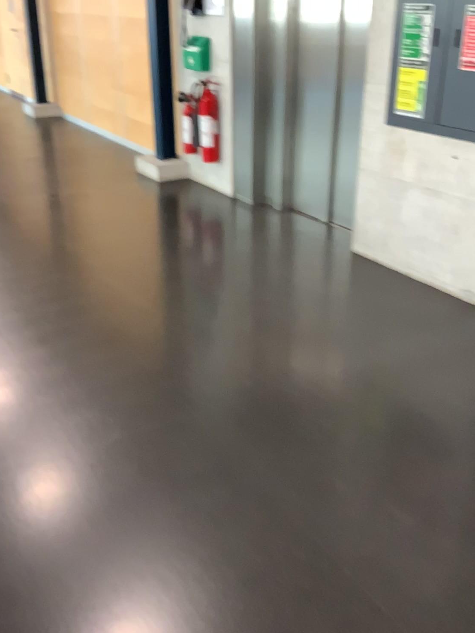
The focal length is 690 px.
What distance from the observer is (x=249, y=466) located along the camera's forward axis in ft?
7.97

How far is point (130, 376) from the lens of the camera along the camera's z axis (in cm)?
301

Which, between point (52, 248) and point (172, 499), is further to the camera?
point (52, 248)

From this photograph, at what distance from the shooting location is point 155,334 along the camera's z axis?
3380 millimetres

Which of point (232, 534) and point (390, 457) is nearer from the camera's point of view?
point (232, 534)

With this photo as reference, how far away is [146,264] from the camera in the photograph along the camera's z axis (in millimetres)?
4277

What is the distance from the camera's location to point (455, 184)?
3620mm

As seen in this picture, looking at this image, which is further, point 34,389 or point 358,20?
point 358,20

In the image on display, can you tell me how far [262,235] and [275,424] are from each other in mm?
2363

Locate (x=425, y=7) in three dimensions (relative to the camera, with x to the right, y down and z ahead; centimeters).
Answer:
(98, -160, 352)

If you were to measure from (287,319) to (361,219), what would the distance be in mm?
1153

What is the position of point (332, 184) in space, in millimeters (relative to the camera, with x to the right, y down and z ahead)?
(690, -959, 4957)

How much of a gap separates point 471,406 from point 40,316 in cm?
216

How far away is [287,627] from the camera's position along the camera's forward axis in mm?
1815

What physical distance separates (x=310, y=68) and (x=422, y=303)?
2.11m

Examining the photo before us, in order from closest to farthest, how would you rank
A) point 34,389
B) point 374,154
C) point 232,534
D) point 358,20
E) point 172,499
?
1. point 232,534
2. point 172,499
3. point 34,389
4. point 374,154
5. point 358,20

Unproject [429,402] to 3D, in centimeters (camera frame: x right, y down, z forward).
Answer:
(79, 35, 282)

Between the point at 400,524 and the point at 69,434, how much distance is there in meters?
1.24

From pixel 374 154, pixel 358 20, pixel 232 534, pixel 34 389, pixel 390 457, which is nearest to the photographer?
pixel 232 534

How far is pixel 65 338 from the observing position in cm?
335

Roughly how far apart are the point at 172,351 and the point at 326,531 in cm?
133

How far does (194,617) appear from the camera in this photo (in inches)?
72.6

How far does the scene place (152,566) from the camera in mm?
2004
